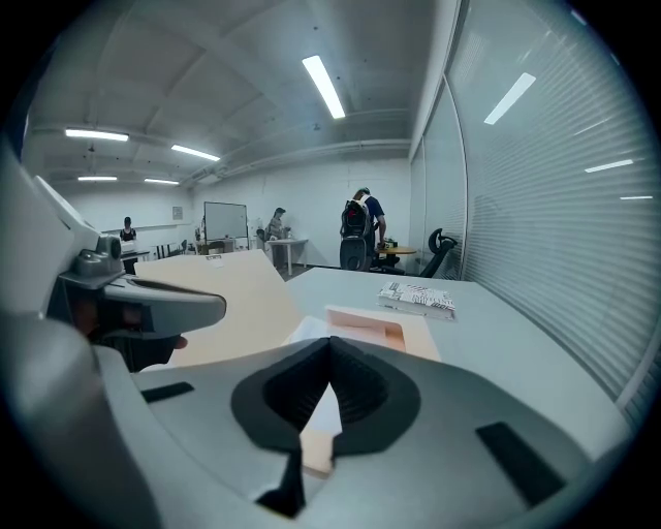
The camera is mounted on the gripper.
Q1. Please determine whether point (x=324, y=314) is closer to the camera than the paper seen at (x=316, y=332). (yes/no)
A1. No

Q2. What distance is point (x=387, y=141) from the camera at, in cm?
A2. Looks like 241.8 cm.

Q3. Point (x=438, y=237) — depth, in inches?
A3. Its depth is about 40.0 in.

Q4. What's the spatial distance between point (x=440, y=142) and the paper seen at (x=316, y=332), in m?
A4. roughly 1.908 m

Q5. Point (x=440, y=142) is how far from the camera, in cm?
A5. The depth is 111.3 cm.

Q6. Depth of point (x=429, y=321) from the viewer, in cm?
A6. I'd say 39.6 cm.

